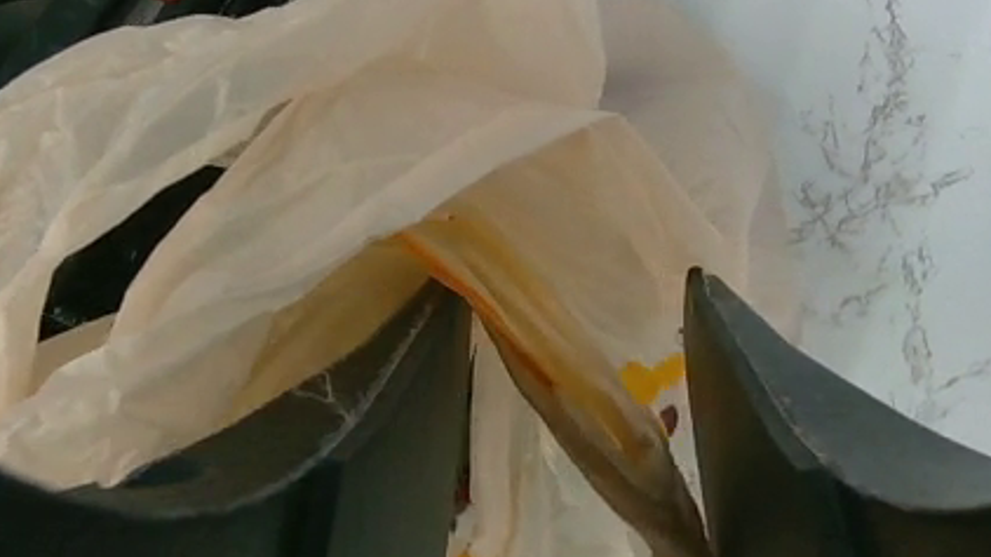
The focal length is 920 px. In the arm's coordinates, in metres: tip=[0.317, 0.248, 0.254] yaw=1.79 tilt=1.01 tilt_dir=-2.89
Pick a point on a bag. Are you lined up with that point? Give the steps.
Bag: at (414, 123)
Where the gripper would land, going straight down: (573, 294)
Offset right in the picture ≈ -0.019 m
Offset up in the picture ≈ 0.023 m
Picture right, in the arm's axes = (cos(yaw), sin(yaw)) = (cos(1.79), sin(1.79)) = (-0.217, 0.976)
Picture up, in the arm's axes = (-sin(yaw), cos(yaw)) = (-0.976, -0.217)
Move = offset right × picture right + offset up × picture up = -0.019 × (-0.217, 0.976) + 0.023 × (-0.976, -0.217) = (-0.018, -0.024) m
Target = tip + move = (0.317, 0.248) + (-0.018, -0.024) = (0.299, 0.224) m
Distance to move = √((-0.018)² + (-0.024)²) = 0.030 m
Lined up (within 0.02 m)? 0.030 ≥ 0.02, so no
